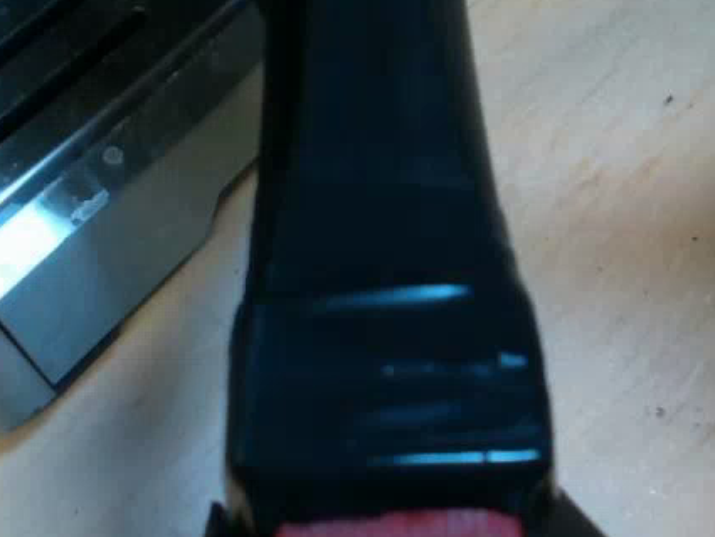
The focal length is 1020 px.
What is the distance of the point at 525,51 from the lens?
0.333 m

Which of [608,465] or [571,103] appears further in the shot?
[571,103]

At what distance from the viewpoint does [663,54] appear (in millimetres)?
336

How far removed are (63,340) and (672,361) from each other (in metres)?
0.163

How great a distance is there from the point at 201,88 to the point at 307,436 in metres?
0.188

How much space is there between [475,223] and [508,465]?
0.022m

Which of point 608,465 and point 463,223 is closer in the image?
point 463,223

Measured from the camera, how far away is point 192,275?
28.5 centimetres

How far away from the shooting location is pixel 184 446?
10.30 inches

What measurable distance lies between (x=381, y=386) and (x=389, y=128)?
2.6 centimetres

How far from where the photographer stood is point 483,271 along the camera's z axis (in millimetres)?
84

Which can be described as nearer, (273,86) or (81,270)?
(273,86)

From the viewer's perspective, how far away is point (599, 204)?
1.007 feet

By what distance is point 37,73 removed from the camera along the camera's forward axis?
0.245m

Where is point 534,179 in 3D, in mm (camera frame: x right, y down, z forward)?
(53, -27, 310)

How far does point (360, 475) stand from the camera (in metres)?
0.075

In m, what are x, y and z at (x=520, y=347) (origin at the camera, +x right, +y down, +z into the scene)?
(0.013, 0.006, 0.081)

